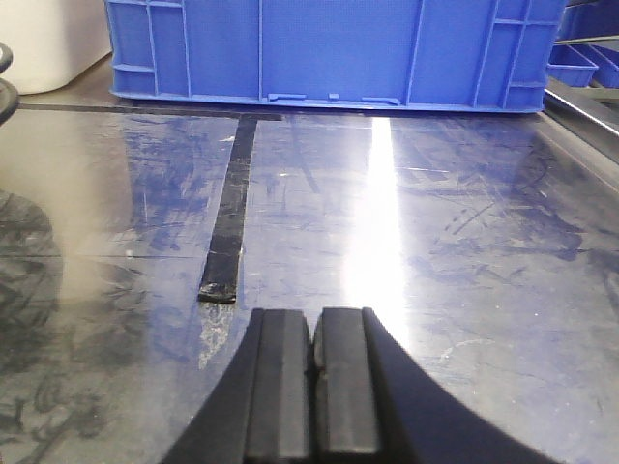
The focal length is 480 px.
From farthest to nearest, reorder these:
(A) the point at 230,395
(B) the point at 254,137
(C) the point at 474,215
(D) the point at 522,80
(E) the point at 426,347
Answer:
(D) the point at 522,80 > (B) the point at 254,137 > (C) the point at 474,215 > (E) the point at 426,347 > (A) the point at 230,395

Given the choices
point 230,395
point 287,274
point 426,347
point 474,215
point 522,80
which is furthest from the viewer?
point 522,80

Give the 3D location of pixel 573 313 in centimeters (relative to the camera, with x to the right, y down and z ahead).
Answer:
(12.8, 4.7, 23.6)

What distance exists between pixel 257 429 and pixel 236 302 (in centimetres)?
16.0

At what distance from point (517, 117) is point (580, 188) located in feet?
0.514

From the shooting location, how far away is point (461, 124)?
45.8 centimetres

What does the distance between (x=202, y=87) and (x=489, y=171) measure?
265mm

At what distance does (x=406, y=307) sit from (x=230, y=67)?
0.300 meters

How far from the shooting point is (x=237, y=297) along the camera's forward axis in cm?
23.2

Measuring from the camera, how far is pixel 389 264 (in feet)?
0.859

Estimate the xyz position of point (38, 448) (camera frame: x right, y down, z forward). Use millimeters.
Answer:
(-91, 77, 161)

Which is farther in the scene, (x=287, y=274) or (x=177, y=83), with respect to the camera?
(x=177, y=83)

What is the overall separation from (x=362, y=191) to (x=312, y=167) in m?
0.048

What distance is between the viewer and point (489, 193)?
1.116ft

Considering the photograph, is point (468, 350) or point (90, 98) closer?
point (468, 350)

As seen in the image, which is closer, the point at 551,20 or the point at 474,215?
the point at 474,215

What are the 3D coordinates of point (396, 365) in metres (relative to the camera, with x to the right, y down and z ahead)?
(0.015, 0.026, 0.085)

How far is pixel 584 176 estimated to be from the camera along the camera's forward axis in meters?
0.376

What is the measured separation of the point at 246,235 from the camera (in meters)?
0.278

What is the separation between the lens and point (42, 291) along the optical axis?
0.747 feet

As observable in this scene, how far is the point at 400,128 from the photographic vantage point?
439 millimetres

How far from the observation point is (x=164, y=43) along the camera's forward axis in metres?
0.425

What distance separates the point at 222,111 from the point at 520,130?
28.1 cm
